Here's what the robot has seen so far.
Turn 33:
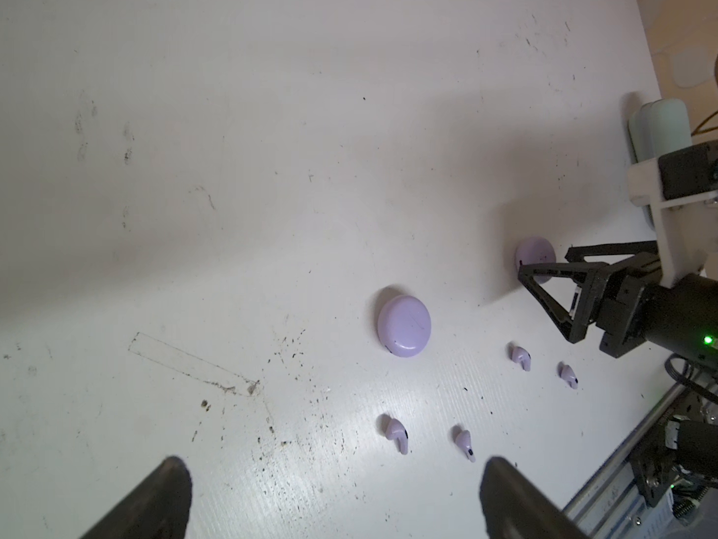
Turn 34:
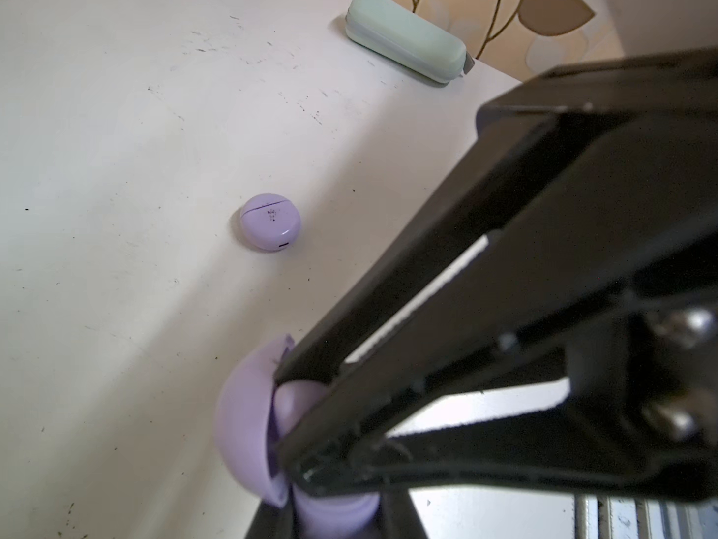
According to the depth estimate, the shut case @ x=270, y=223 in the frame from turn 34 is 26 centimeters from the camera.
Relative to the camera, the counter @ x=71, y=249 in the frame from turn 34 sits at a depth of 24 centimeters.
